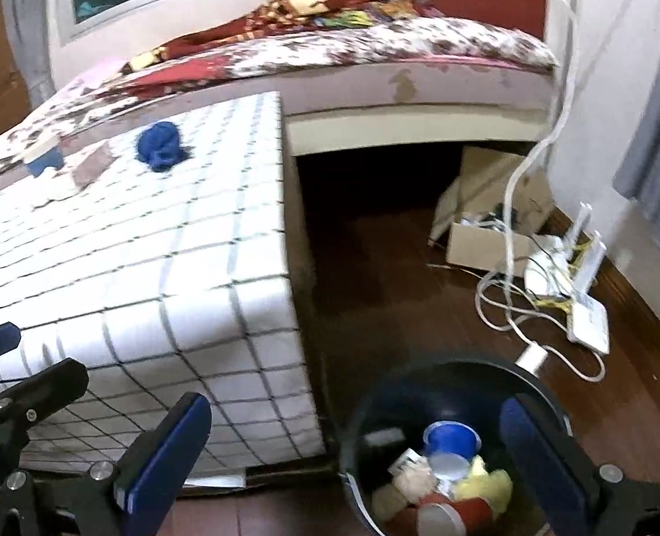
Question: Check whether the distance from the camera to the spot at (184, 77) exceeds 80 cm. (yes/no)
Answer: No.

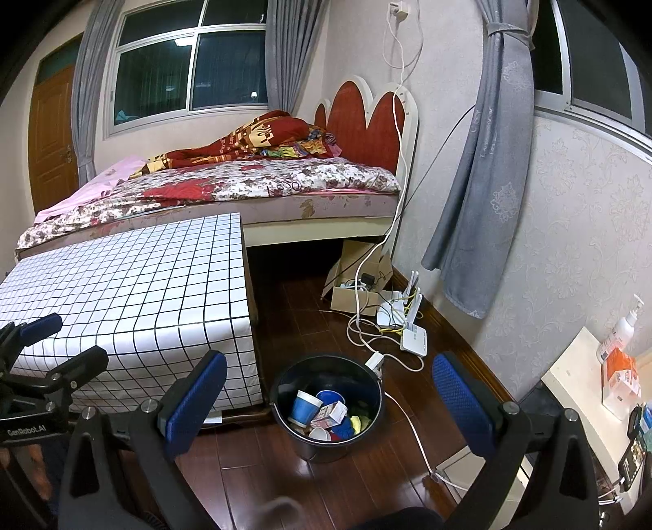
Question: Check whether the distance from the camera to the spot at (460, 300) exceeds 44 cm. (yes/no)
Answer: Yes.

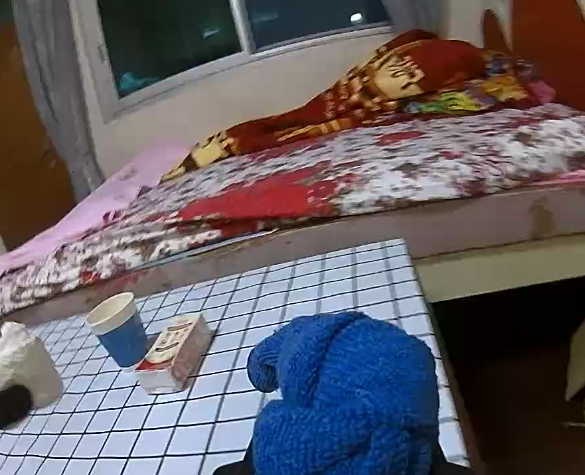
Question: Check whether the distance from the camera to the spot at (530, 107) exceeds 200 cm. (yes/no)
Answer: No.

